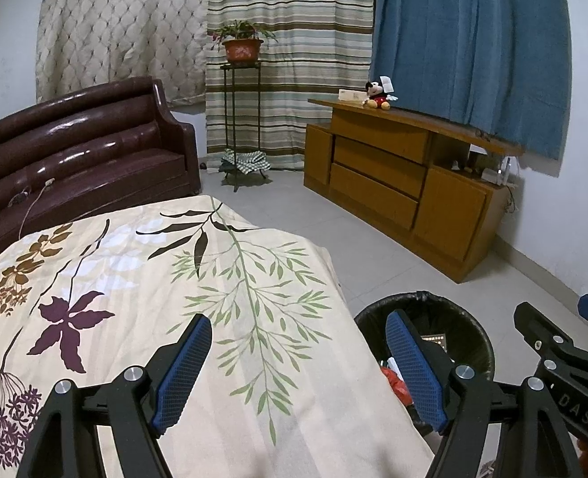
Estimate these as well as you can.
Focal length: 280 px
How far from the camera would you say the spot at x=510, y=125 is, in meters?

around 1.080 m

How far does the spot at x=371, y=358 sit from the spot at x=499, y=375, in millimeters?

around 963 mm

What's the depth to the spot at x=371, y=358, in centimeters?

around 22.8 cm

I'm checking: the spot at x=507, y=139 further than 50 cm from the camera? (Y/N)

Y

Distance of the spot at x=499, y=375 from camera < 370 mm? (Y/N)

N

